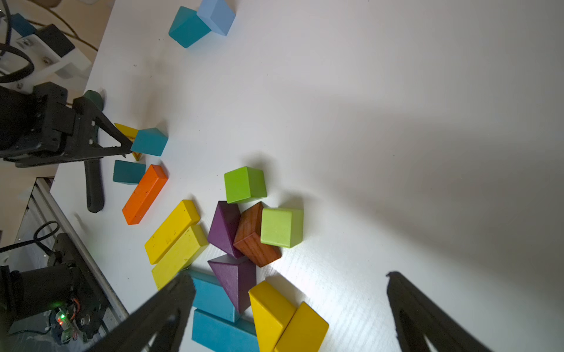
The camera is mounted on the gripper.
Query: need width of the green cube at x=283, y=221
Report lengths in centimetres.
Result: My estimate is 3.9 cm.
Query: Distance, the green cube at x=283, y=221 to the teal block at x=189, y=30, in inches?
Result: Around 10.9 in, point to point.
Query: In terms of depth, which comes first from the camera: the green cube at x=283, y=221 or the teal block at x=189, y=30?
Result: Going with the green cube.
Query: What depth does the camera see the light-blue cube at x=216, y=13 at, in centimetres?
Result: It's about 24.3 cm away.
